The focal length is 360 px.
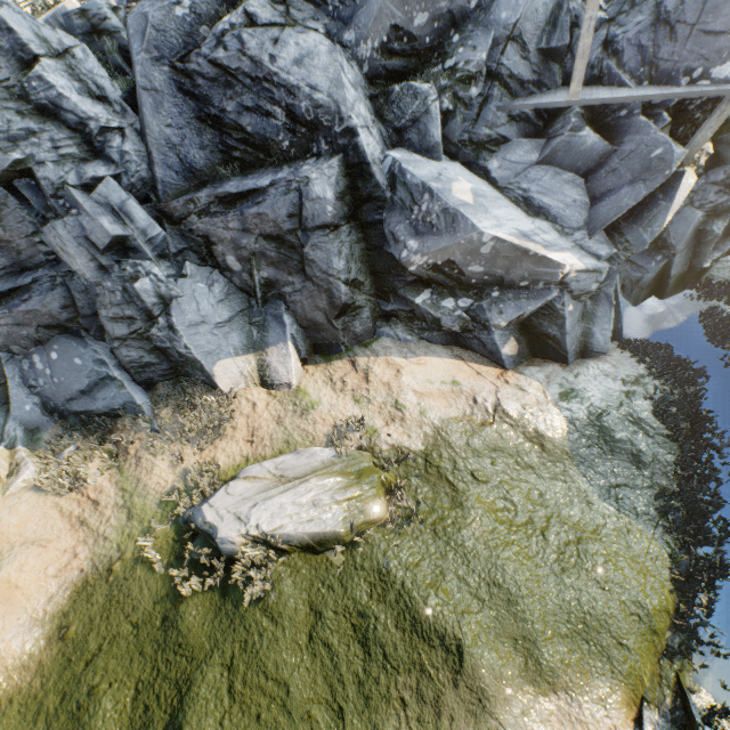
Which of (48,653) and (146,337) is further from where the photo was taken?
(146,337)

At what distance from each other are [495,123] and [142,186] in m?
9.24

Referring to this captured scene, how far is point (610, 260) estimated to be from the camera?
10.1 metres

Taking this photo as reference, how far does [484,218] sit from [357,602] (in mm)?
8657

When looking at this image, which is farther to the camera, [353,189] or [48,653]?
[353,189]

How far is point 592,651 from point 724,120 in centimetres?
1239

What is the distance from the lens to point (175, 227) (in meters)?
8.92

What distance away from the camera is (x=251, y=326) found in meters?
9.68

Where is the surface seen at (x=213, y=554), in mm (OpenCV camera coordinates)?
(-2892, 3634, 6984)

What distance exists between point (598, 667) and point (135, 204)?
12654mm

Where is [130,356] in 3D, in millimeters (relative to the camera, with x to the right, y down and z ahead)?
(-5855, -214, 9117)

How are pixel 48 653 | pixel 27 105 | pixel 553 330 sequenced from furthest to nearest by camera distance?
pixel 553 330, pixel 27 105, pixel 48 653

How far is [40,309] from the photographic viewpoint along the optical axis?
28.5ft

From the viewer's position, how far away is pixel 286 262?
9.05 meters

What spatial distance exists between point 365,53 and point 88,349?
32.3 feet

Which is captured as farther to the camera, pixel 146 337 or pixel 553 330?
pixel 553 330

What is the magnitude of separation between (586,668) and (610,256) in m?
9.48

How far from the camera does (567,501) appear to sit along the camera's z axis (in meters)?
7.85

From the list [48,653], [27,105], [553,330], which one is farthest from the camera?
[553,330]

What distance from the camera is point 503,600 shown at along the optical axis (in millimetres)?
6398

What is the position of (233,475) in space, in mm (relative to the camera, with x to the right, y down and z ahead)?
(-2964, 2476, 8211)

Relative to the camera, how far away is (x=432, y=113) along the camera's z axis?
9.23 meters

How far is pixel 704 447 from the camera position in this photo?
29.6 ft
